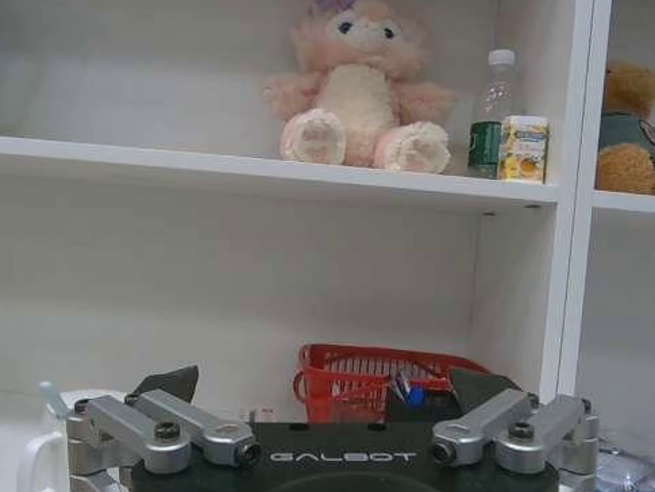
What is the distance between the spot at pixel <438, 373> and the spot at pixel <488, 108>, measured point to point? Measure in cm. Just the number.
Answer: 38.1
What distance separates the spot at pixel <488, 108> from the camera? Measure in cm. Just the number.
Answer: 67.0
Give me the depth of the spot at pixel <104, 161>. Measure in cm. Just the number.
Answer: 54.8
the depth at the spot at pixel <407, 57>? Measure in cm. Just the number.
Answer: 69.9
